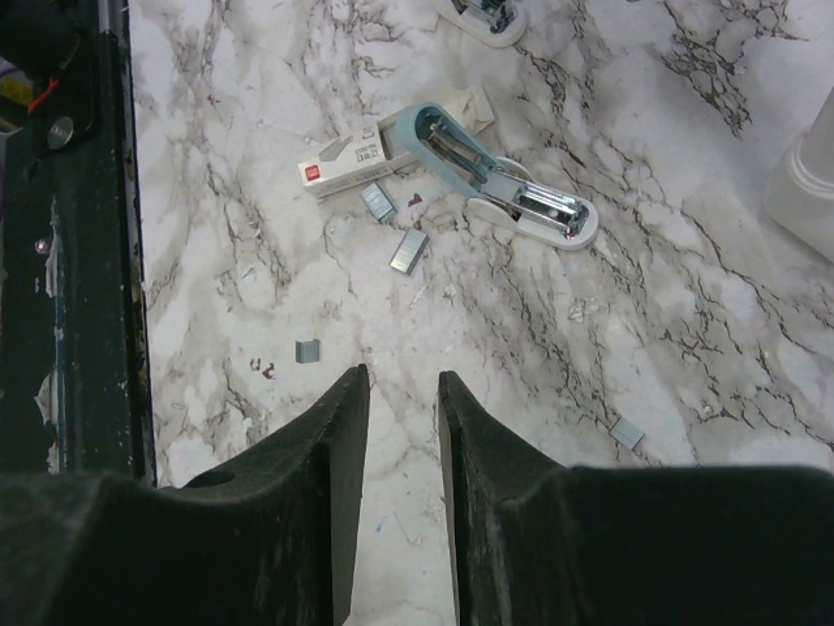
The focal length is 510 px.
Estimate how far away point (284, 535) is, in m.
0.063
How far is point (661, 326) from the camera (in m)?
0.242
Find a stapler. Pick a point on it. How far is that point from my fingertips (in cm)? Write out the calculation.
Where the fingertips would meet: pixel (401, 383), depth ≈ 14.9 cm
Stapler: pixel (502, 194), depth ≈ 26.5 cm
Ahead = object depth - fingertip depth = 26.5 - 14.9 = 11.6 cm
Right of the fingertips ≈ 4.8 cm
Down from the fingertips ≈ -8.3 cm
Distance = √(ahead² + right² + down²) = √(11.6² + 4.8² + (-8.3)²) = 15.0 cm
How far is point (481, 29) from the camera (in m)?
0.307
